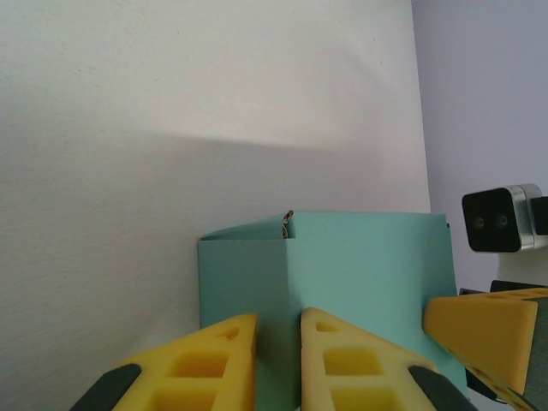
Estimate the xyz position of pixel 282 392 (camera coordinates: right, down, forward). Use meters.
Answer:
(0.003, 0.048, 0.086)

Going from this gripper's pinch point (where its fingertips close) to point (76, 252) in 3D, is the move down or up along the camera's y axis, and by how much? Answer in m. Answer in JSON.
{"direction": "up", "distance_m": 0.023}

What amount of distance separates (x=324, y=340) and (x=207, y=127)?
3.49 inches

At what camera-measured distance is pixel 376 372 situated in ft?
0.223

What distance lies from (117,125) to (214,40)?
0.207 ft

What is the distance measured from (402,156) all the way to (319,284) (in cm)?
37.8

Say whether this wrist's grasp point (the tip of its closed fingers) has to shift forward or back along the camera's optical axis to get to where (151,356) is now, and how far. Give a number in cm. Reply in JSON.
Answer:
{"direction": "back", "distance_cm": 2.5}

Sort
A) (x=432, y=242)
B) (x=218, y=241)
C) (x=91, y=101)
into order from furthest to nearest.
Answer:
(x=432, y=242) > (x=218, y=241) > (x=91, y=101)

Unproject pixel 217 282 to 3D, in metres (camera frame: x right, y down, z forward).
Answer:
(-0.018, 0.025, 0.112)

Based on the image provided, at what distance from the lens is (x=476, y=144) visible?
1.978 ft

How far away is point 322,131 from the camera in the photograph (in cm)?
22.2

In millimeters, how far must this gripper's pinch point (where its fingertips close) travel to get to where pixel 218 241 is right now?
36

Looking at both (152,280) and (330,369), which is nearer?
(330,369)

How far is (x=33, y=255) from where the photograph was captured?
0.249 feet

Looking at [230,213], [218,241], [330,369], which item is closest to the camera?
[330,369]

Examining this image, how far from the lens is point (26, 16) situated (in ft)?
0.258

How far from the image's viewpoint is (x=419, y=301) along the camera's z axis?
0.166 meters

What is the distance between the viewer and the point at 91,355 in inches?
3.35

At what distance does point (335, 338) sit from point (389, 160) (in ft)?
1.090

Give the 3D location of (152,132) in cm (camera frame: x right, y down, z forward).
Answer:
(-3.8, -2.3, 10.7)

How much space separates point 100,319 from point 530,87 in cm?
70.3

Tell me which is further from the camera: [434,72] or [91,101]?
[434,72]

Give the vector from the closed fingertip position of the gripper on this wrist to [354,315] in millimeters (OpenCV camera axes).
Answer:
(27, 4, 25)

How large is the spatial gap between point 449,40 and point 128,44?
0.686 m

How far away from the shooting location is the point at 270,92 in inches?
6.69

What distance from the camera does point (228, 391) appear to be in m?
0.058

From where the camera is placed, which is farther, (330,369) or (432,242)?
(432,242)
